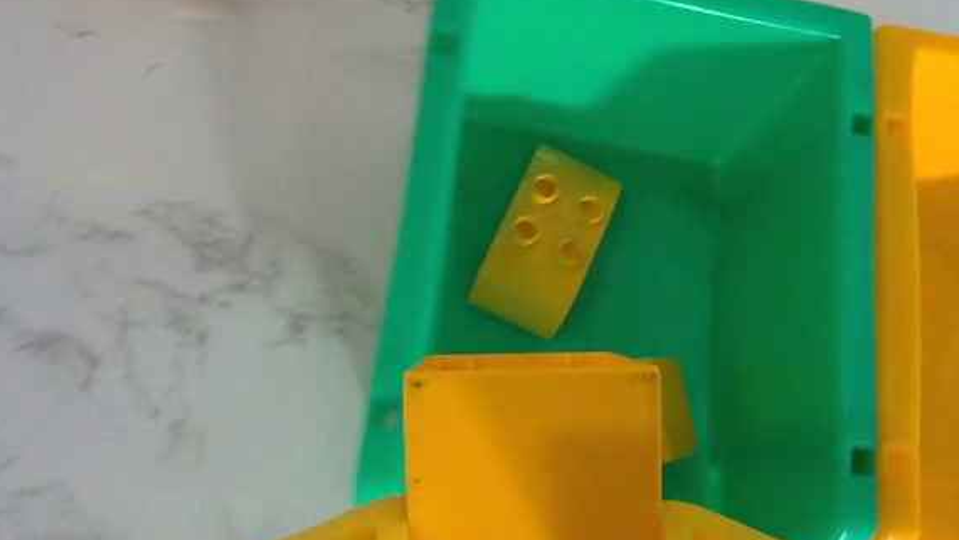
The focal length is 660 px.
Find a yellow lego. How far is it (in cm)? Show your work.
Position in the image: (549, 238)
Edge pixels: (510, 320), (583, 165)
Size in the image = √((583 − 510)² + (320 − 165)²) = 171 px
True size ≈ 5.7 cm
Distance = focal length × true size / size in the image = 660 × 5.7 / 171 = 22.0 cm
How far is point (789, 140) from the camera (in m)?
0.201
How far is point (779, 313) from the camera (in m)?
0.195
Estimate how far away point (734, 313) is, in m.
0.223
